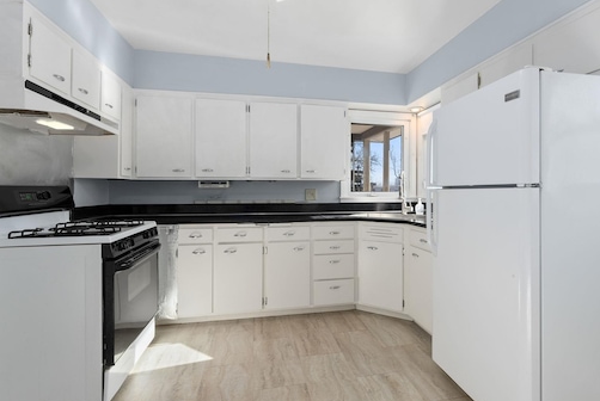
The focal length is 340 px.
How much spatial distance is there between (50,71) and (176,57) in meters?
1.58

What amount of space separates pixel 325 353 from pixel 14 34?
262 cm

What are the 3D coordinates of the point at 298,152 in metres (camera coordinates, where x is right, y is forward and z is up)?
(-0.01, 3.56, 0.50)

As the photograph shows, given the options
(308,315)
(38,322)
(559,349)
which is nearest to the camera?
(559,349)

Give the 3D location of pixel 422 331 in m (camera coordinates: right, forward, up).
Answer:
(1.04, 2.83, -1.10)

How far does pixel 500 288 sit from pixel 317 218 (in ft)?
6.46

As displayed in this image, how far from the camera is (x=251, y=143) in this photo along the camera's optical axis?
3.48 metres

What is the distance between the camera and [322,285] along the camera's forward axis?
330cm

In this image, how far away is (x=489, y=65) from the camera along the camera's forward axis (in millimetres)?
2367

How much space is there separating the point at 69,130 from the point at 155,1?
1.11 m

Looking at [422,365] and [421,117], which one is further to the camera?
[421,117]

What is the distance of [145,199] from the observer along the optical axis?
361 centimetres

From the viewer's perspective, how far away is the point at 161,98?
3363 mm

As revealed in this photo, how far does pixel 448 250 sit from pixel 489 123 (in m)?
0.75

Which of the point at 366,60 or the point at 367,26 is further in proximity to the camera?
the point at 366,60

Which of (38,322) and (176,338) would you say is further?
(176,338)

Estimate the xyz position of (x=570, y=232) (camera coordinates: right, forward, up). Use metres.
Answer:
(1.16, 1.38, -0.14)

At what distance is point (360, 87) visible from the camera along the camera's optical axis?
374 cm

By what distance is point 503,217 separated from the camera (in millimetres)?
1476

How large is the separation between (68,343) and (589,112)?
275cm

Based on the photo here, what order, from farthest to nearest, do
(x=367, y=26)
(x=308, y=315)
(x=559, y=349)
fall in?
(x=308, y=315), (x=367, y=26), (x=559, y=349)

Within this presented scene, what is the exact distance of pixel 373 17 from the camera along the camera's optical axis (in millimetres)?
2592

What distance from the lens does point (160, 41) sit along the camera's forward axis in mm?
3209
